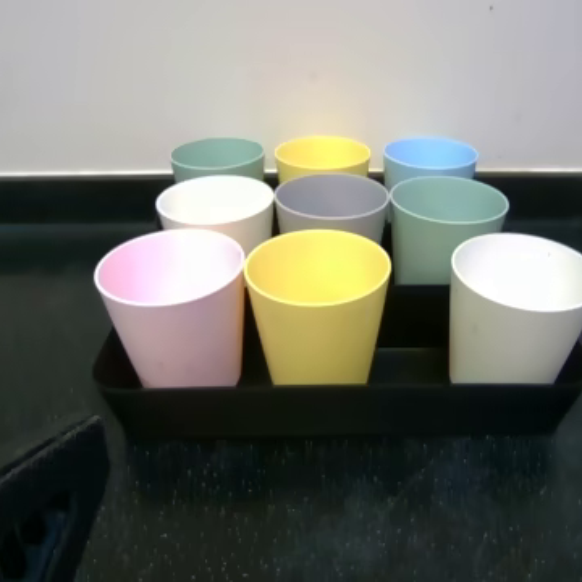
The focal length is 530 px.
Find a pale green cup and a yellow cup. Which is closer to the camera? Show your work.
Pale green cup: at (474, 204), depth: about 36.2 cm
Yellow cup: at (316, 269), depth: about 30.5 cm
Depths: 30.5 < 36.2
Answer: yellow cup
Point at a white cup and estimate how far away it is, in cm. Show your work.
Position in the image: (524, 282)
Opposite edges: (526, 235), (526, 382)
Size in the image = 382 - 235 = 147 px
Actual size: about 7.8 cm
Distance from the camera = focal length * actual size / size in the image = 530 * 7.8 / 147 = 28.1 cm
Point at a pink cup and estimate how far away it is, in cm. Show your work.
Position in the image: (168, 275)
Opposite edges: (168, 231), (168, 387)
Size in the image = 387 - 231 = 156 px
Actual size: about 8.7 cm
Distance from the camera = focal length * actual size / size in the image = 530 * 8.7 / 156 = 29.6 cm
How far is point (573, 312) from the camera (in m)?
0.237
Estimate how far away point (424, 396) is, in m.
0.266
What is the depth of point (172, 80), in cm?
43.8
